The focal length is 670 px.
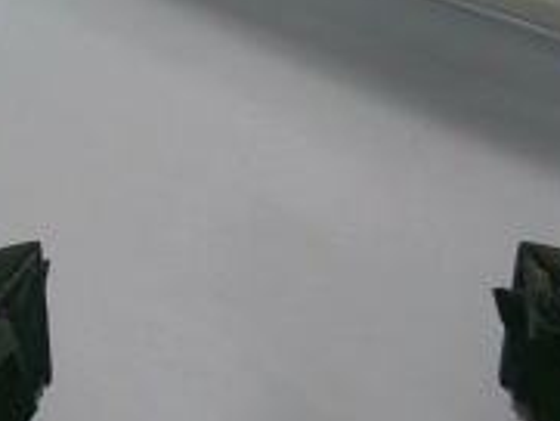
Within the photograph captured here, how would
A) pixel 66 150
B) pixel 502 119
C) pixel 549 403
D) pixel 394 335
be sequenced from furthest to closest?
pixel 66 150 → pixel 502 119 → pixel 394 335 → pixel 549 403

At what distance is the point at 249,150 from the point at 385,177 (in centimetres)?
5.1

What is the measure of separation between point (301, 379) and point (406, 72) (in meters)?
0.118

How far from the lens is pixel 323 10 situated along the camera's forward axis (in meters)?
0.274

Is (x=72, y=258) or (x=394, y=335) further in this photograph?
(x=72, y=258)

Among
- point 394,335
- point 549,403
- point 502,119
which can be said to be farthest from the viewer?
point 502,119

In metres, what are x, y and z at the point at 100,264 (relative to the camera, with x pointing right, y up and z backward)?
(-0.064, -0.019, -0.233)

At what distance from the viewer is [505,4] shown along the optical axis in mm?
239

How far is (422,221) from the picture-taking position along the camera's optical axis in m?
0.216

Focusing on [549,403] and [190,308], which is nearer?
[549,403]

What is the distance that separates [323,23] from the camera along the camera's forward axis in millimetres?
271

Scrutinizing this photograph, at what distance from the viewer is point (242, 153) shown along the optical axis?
24.6 cm

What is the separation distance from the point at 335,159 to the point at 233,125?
0.043m

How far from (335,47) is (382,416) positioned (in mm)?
141

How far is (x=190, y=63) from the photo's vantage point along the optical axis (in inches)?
10.84

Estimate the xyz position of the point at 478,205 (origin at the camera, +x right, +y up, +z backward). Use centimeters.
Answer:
(6.1, 0.1, -21.5)

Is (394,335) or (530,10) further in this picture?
(530,10)

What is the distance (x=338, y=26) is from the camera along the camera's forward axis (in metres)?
0.267

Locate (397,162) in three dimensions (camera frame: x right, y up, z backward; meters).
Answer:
(0.038, 0.016, -0.229)

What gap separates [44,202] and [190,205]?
6.1 centimetres

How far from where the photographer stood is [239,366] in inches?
8.00

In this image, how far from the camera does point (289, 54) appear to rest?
10.45 inches

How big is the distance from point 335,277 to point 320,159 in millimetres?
46
